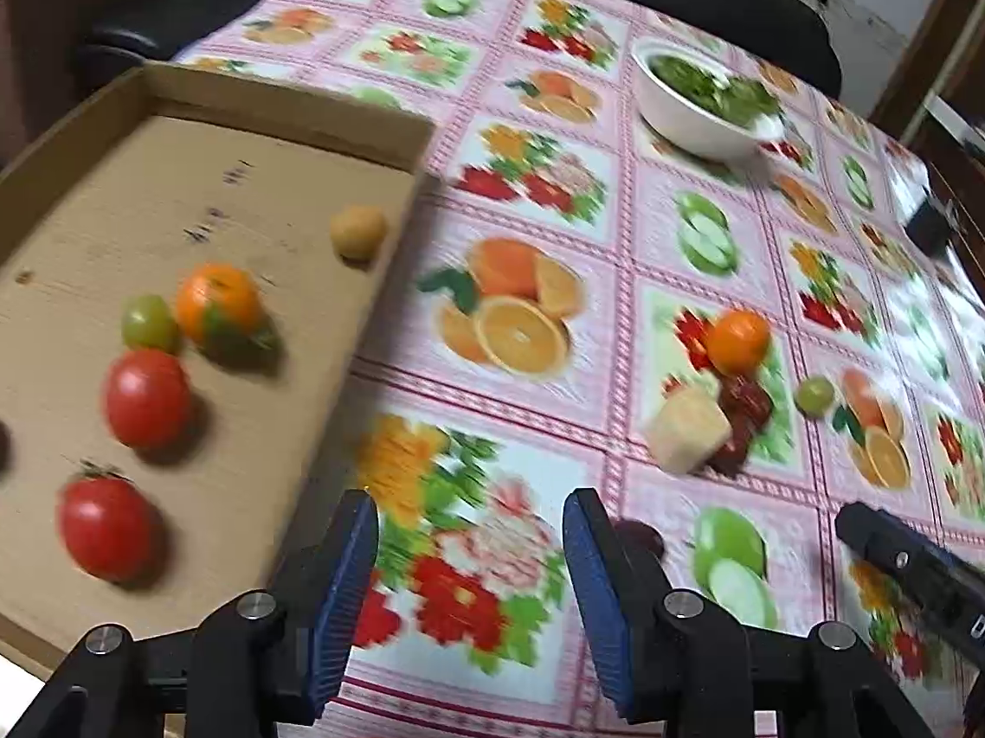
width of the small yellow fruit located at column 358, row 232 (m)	0.027
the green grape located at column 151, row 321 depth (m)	0.178
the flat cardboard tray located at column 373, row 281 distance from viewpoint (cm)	19.7
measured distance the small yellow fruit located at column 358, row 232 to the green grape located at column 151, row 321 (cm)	10.1
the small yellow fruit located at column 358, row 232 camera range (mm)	235
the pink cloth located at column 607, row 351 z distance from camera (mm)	253
